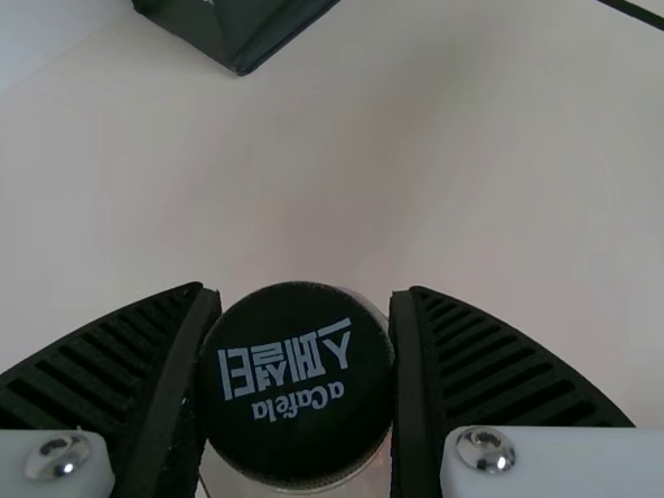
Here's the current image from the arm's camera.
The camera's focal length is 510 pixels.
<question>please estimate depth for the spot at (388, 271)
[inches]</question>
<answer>13.4</answer>
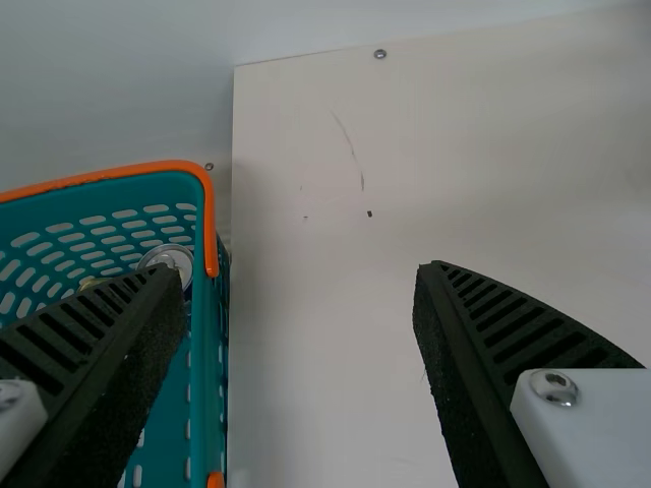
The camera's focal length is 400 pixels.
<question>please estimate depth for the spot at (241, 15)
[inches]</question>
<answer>16.1</answer>
